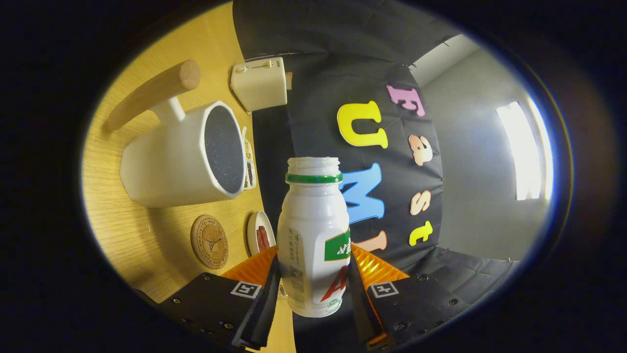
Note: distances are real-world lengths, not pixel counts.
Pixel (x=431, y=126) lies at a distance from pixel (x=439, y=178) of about thirty-nine centimetres.
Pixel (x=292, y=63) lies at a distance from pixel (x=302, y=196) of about ninety centimetres.
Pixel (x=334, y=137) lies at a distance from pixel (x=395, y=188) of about forty-three centimetres.
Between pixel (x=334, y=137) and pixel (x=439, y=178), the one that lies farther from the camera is pixel (x=439, y=178).
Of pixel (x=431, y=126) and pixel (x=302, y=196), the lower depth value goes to pixel (x=302, y=196).
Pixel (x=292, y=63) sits sixty-one centimetres from the camera.
